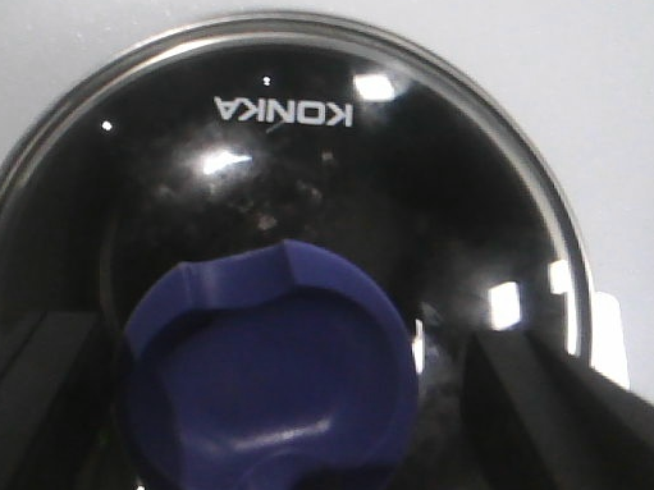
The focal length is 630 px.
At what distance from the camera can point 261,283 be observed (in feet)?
0.356

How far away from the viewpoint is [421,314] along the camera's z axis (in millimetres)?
188

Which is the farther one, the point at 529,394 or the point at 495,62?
the point at 495,62

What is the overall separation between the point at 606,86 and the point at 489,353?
0.637ft

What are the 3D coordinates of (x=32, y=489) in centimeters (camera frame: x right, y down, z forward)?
(-3.7, 3.0, 7.8)

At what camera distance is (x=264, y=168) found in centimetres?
18.4

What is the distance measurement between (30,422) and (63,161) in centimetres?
10.9

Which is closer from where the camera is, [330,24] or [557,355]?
[557,355]

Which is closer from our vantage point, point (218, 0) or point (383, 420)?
point (383, 420)

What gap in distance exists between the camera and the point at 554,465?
0.080m

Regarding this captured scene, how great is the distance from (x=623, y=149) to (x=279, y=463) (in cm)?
20.8

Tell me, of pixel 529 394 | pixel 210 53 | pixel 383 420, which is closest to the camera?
pixel 529 394

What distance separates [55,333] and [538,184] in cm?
14.5

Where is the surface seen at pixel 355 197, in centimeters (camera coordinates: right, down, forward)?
(0.8, -1.4, 18.7)

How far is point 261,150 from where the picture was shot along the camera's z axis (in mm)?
183

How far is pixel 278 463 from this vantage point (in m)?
0.113

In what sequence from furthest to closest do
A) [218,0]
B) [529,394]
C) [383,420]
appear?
[218,0] > [383,420] > [529,394]

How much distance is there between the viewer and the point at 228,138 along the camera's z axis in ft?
0.594

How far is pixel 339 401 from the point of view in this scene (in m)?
0.116

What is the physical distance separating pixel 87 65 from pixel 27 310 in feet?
0.398

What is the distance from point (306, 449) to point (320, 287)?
3.0cm

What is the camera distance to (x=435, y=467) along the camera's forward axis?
0.619ft

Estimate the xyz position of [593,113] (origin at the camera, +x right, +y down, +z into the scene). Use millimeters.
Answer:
(106, -53, 256)
